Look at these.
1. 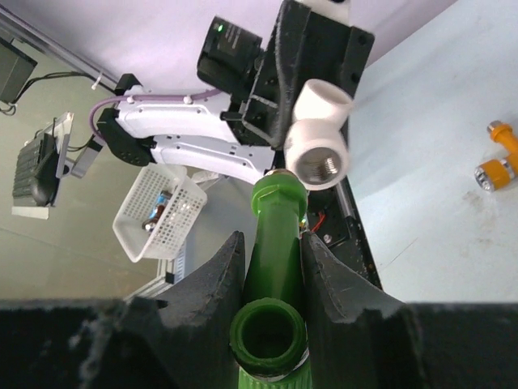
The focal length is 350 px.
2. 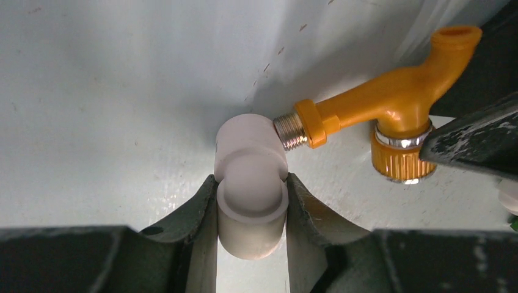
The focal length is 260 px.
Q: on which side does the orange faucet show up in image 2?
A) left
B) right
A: B
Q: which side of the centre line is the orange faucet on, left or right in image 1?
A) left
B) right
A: B
